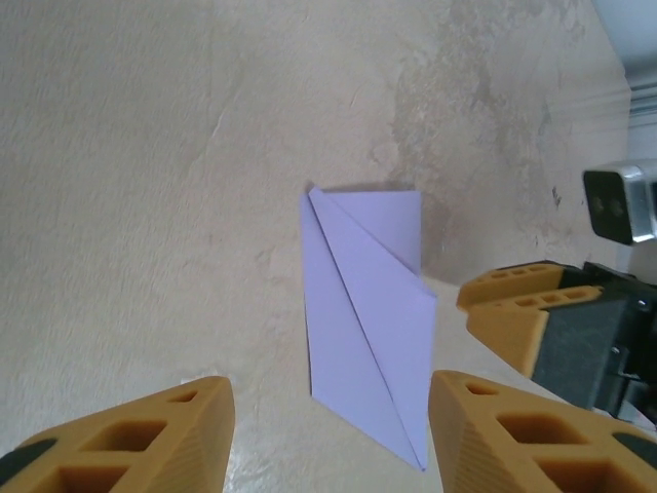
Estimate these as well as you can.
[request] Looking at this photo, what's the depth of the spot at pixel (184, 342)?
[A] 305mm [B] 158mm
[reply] B
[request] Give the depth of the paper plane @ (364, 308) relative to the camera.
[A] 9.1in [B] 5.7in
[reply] A
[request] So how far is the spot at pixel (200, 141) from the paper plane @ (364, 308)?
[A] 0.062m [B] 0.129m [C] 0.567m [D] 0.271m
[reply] B
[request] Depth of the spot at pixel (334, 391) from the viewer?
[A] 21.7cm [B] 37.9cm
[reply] A
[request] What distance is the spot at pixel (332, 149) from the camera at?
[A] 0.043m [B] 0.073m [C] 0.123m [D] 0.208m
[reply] D
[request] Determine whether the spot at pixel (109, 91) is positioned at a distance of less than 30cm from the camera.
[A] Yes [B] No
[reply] A
